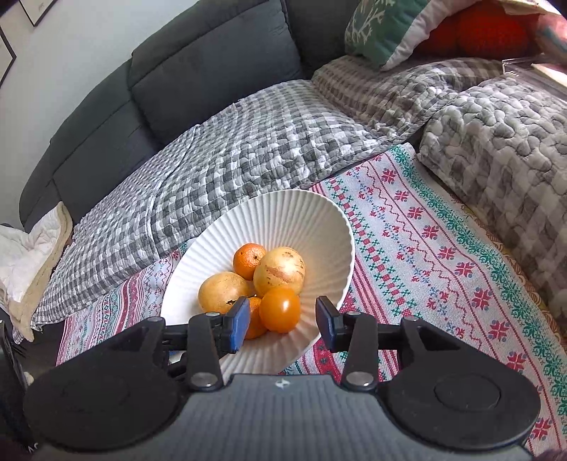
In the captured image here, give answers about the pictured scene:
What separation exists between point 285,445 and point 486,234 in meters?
0.23

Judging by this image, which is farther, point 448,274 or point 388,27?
point 388,27

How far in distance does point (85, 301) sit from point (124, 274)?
6.85 inches

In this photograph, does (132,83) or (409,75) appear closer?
(409,75)

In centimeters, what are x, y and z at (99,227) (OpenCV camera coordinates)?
(-42.7, -3.1, 51.5)

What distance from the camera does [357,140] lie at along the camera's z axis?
29.3cm

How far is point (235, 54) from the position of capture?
2.005 ft

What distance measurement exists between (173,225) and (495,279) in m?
0.41

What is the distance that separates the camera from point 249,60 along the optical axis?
622 mm

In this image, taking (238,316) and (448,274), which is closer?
(238,316)

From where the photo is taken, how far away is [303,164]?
316 millimetres

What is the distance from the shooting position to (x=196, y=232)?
1.222ft

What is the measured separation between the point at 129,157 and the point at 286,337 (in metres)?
0.90

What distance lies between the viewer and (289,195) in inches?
10.96

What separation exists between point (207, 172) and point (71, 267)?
0.45 meters

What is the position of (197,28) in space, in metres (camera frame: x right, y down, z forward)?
(-0.255, -0.646, 0.580)

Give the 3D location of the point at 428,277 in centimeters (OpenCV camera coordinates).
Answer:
(11.2, 2.8, 17.7)

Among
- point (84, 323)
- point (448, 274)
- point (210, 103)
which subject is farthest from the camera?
point (210, 103)

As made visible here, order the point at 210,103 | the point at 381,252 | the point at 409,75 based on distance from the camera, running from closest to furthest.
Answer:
the point at 381,252
the point at 409,75
the point at 210,103

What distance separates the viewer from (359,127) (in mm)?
321

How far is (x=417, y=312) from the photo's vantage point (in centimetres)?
16.5

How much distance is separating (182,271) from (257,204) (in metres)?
0.12

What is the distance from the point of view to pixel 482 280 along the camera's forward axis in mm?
149
